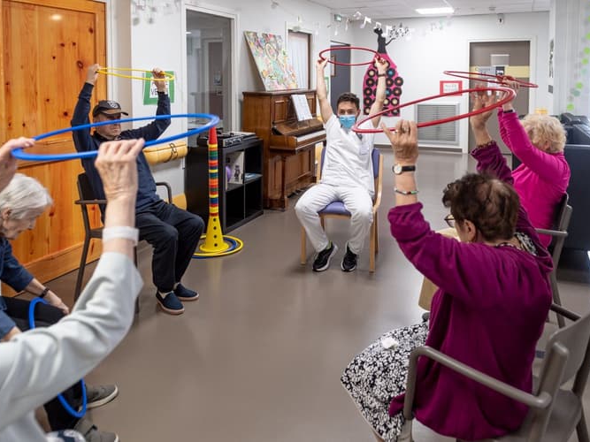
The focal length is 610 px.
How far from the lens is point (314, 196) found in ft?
16.0

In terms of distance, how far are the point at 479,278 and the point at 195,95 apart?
5301mm

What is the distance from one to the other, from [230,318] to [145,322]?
1.72 ft

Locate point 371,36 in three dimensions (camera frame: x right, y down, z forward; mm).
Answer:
(1548, -3712, 12341)

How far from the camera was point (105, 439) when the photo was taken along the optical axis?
2.48 metres

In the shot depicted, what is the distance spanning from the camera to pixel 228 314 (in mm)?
3934

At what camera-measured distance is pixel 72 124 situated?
3805mm

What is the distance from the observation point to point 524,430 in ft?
5.99

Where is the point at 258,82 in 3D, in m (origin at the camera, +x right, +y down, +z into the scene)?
(-0.45, -1.70, 7.53)

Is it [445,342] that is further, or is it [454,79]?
[454,79]

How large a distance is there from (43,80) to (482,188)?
364 centimetres

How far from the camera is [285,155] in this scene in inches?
276

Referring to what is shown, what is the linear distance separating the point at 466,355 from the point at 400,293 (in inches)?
103

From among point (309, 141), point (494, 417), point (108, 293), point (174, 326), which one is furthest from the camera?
point (309, 141)

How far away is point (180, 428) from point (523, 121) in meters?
2.64

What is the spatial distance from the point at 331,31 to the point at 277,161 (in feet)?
15.4

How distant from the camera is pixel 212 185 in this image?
17.2ft

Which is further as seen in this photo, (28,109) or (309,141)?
(309,141)

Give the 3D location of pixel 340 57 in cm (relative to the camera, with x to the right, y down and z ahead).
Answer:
(88, -319, 1192)

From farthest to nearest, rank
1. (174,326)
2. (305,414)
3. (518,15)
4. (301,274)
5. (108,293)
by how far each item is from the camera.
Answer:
(518,15)
(301,274)
(174,326)
(305,414)
(108,293)

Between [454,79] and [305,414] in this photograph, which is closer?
[305,414]

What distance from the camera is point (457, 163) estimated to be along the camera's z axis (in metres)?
10.8

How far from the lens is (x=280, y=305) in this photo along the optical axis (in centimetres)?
410
